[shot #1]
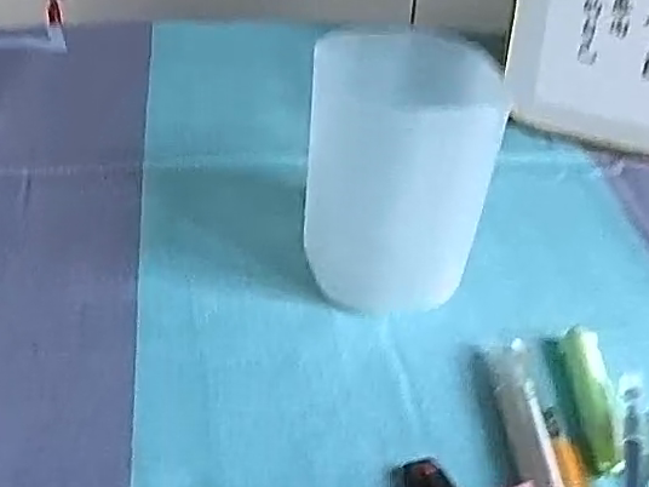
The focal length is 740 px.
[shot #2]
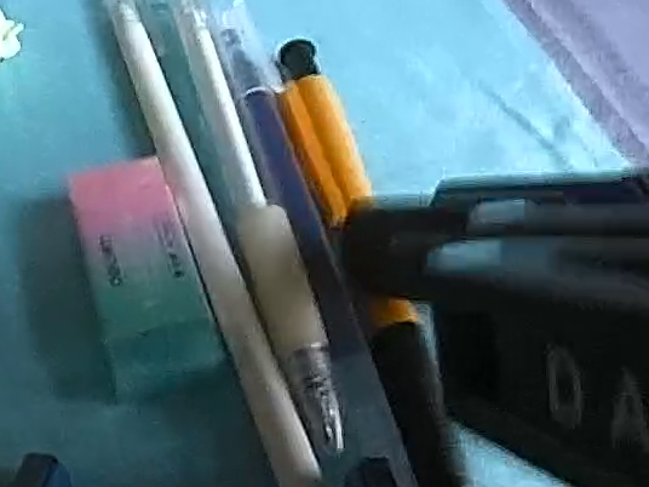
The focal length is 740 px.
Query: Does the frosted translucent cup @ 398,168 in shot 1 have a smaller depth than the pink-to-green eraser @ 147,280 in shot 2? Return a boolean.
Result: false
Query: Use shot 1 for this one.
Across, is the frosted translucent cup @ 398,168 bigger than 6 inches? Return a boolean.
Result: false
